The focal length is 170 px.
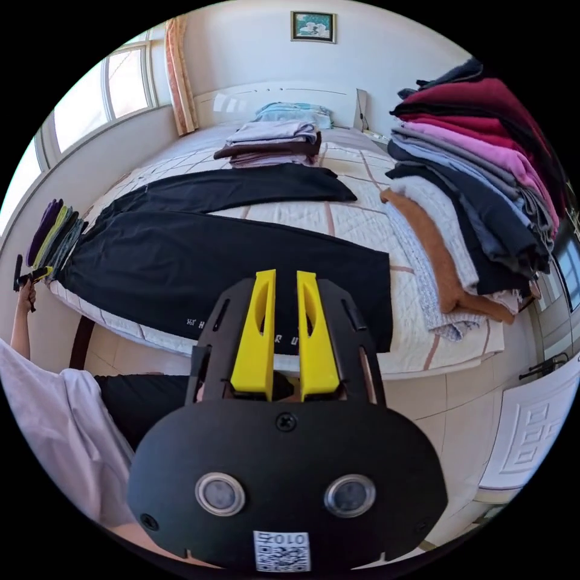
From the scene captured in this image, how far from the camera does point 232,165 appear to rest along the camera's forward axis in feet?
1.471

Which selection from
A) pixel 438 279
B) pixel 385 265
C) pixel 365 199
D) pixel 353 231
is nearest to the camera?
pixel 438 279

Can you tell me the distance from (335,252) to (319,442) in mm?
274

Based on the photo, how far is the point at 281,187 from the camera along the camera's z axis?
0.379m

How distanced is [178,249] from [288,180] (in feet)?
1.079

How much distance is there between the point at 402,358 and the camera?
22.3 centimetres

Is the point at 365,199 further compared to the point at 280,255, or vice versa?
the point at 365,199

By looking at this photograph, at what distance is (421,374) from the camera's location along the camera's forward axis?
9.10 inches

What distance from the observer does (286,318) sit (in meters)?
0.222

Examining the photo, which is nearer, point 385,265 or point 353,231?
point 385,265

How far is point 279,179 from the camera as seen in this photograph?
402 millimetres

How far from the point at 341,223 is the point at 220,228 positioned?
0.807 ft

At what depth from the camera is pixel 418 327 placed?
0.720ft

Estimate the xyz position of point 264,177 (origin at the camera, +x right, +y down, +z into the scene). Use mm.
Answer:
(-72, -345, 413)

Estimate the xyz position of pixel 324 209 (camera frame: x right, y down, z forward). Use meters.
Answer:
(0.078, -0.196, 0.346)

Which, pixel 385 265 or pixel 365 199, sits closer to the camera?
pixel 385 265

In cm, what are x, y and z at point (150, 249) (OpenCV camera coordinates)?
(-31.0, -10.5, 29.2)

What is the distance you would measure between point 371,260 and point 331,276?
0.085 metres

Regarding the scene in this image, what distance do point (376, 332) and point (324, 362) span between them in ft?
0.603

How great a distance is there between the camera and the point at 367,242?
297mm

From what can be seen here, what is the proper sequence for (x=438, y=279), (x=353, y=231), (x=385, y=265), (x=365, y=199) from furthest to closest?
(x=365, y=199) → (x=353, y=231) → (x=385, y=265) → (x=438, y=279)

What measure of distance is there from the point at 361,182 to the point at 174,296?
58.9cm

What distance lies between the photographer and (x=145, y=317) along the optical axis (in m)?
0.243
